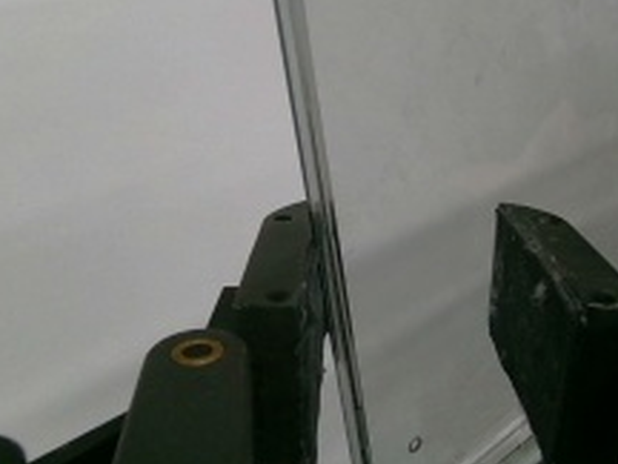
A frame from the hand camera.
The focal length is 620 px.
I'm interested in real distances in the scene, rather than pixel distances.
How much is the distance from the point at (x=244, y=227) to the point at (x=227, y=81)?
roughly 0.056 metres
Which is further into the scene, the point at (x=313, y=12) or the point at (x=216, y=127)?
The point at (x=216, y=127) is further.
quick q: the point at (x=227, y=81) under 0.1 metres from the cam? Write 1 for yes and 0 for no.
0
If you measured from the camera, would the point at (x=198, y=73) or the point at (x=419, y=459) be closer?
Pretty sure it's the point at (x=419, y=459).
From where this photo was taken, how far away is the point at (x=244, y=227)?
It's about 0.188 metres away.
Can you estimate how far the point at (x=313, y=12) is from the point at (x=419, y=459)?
0.078 metres or so.
